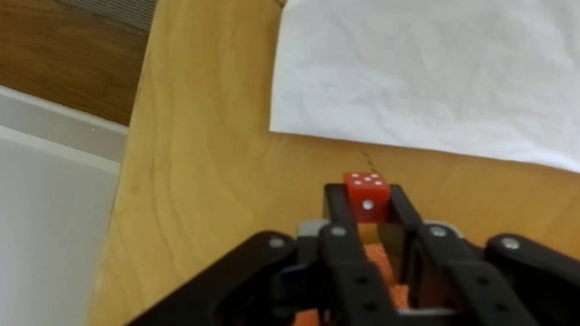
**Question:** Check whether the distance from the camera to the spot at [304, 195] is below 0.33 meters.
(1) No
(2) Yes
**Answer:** (2)

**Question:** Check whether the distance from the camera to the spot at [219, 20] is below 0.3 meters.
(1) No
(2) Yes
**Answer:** (2)

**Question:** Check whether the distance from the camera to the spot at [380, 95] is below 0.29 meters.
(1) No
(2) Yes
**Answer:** (2)

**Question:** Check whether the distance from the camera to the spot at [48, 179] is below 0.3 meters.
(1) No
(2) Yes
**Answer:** (1)

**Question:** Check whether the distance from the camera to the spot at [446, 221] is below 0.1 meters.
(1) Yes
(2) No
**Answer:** (2)

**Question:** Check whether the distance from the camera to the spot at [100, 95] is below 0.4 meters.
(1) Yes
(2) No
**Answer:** (2)

